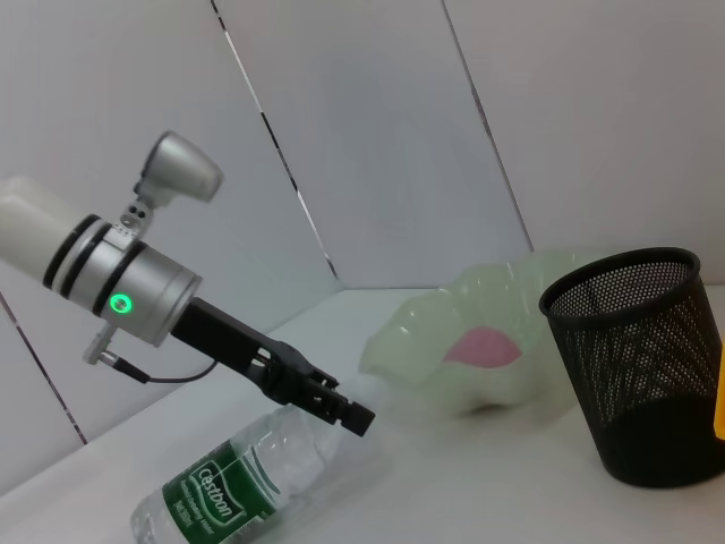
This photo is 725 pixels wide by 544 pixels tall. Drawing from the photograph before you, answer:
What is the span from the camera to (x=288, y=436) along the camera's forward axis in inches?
17.75

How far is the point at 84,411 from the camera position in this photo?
854mm

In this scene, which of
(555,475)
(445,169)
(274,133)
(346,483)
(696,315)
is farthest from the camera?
(274,133)

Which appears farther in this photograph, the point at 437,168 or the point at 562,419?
the point at 437,168

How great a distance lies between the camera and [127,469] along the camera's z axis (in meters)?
0.702

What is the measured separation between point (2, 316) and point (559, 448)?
0.665 metres

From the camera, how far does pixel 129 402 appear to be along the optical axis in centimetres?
88.1

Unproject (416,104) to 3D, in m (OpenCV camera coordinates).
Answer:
(0.048, -0.177, 0.719)

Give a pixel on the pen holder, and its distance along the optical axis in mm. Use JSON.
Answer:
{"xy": [640, 363], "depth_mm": 344}

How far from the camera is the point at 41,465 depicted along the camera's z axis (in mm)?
829

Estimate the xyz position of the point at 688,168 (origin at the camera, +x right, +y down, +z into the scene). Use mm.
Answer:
(240, -79, 523)

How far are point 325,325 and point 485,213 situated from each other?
0.285 m

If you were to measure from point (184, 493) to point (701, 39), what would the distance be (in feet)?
1.510

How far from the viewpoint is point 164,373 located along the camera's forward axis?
90.6cm

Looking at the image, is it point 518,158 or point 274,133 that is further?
point 274,133

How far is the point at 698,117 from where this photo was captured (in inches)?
19.59

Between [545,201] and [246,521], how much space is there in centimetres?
39.0

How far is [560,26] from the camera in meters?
0.547

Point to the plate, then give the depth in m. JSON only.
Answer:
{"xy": [397, 353], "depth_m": 0.588}
